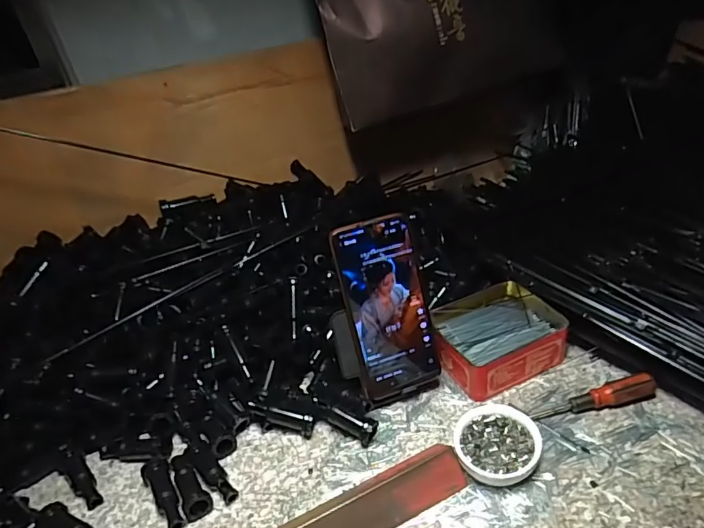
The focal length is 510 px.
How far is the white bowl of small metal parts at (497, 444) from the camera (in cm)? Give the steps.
Edges: (452, 443), (542, 443)
True span across the view ≈ 7.8 cm
Apparent span = 542 - 452 = 90 px
Depth = focal length · true span / apparent span = 510 · 7.8 / 90 = 44.2 cm
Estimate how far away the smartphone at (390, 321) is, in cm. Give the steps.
Edges: (367, 219), (406, 395)
True span across the view ≈ 17.0 cm
Apparent span = √((406 - 367)² + (395 - 219)²) = 180 px
Depth = focal length · true span / apparent span = 510 · 17.0 / 180 = 48.2 cm
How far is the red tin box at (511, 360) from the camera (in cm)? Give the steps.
Edges: (442, 367), (566, 318)
True span across the view ≈ 14.1 cm
Apparent span = √((566 - 442)² + (367 - 318)²) = 133 px
Depth = focal length · true span / apparent span = 510 · 14.1 / 133 = 54.1 cm
